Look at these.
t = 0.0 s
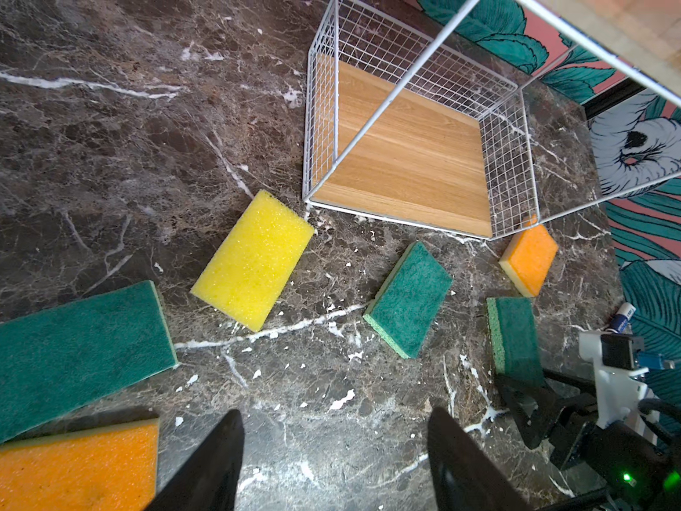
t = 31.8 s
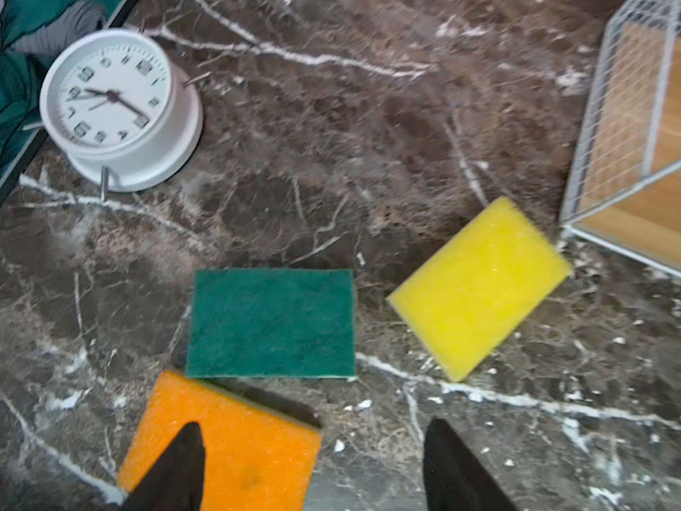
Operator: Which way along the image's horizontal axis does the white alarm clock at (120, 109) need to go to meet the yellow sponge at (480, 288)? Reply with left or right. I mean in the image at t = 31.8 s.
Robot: right
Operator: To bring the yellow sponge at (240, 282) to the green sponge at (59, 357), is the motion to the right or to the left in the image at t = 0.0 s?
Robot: left
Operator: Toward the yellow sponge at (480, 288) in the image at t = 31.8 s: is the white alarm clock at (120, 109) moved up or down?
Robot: down
